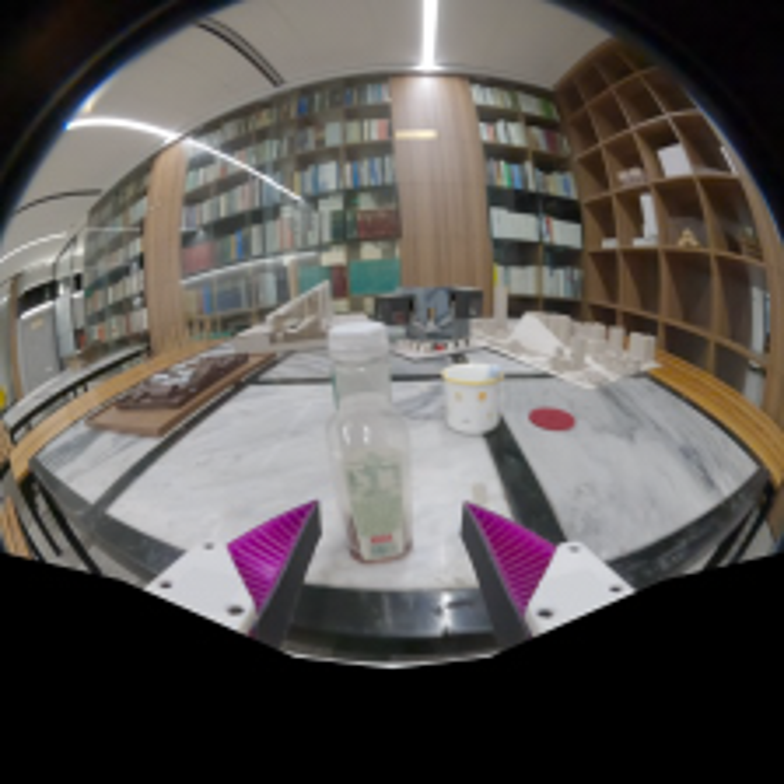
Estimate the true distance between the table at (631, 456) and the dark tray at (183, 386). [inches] About 36.4 inches
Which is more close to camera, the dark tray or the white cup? The white cup
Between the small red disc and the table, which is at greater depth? The small red disc
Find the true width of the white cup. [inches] About 3.2 inches
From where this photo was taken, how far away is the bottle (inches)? About 8.0 inches
